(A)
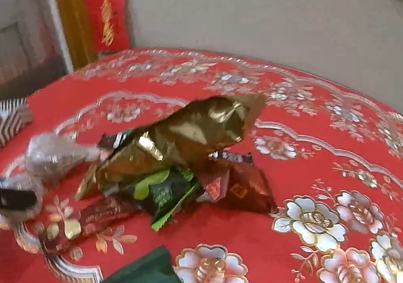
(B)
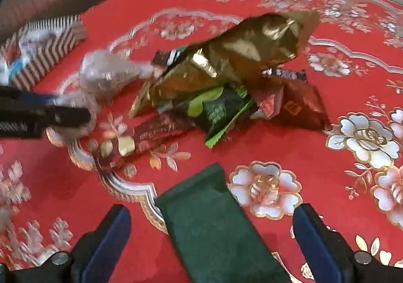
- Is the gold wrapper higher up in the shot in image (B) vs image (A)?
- yes
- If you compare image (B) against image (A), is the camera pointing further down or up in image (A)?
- up
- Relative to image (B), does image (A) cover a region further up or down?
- up
